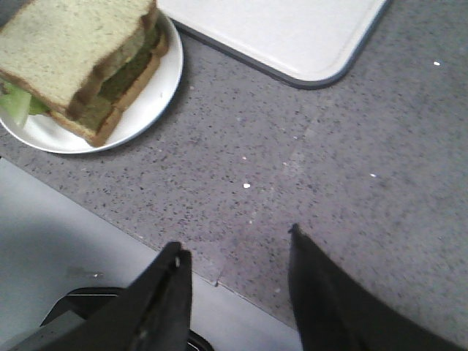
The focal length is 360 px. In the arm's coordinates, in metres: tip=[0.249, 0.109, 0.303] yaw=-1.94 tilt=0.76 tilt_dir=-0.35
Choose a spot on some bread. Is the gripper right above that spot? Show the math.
Bread: pixel (78, 47)
Where the gripper would land: (246, 299)
Offset right in the image ≈ -0.129 m
Offset up in the image ≈ 0.191 m
Image right, in the arm's axes = (cos(yaw), sin(yaw)) = (cos(-1.94), sin(-1.94)) = (-0.361, -0.933)
Image up, in the arm's axes = (-sin(yaw), cos(yaw)) = (0.933, -0.361)
Move = offset right × image right + offset up × image up = -0.129 × (-0.361, -0.933) + 0.191 × (0.933, -0.361) = (0.225, 0.051) m
Target = tip + move = (0.249, 0.109) + (0.225, 0.051) = (0.474, 0.160) m
Length of the move = √(0.225² + 0.051²) = 0.231 m
Lined up (within 0.02 m)? 0.231 ≥ 0.02, so no
